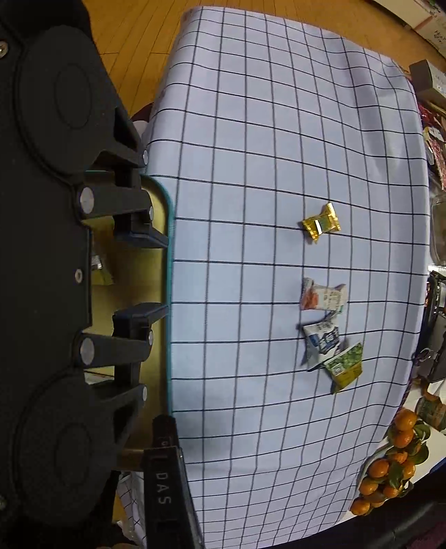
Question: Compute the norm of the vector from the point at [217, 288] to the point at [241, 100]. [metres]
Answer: 0.228m

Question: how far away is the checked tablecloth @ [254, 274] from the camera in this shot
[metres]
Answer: 0.266m

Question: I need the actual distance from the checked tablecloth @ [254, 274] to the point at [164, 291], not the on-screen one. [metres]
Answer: 0.095m

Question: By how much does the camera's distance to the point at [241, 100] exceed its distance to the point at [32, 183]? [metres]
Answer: 0.215m

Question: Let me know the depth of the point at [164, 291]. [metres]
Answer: 0.225m

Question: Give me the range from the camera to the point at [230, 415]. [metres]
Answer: 0.268m

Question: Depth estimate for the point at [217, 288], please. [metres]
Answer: 0.259m

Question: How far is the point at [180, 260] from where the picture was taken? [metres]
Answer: 0.249m

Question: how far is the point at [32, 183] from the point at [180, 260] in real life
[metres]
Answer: 0.209m

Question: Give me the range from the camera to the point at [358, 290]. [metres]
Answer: 0.295m

